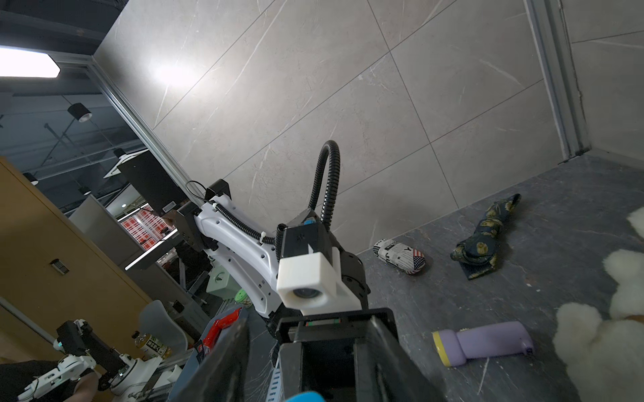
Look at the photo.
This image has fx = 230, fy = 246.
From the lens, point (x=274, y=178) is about 0.752 m away.
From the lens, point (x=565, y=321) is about 0.249 m away.
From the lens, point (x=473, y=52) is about 0.537 m away.
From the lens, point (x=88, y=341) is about 0.725 m away.
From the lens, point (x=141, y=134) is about 0.753 m away.
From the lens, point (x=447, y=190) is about 0.674 m away.
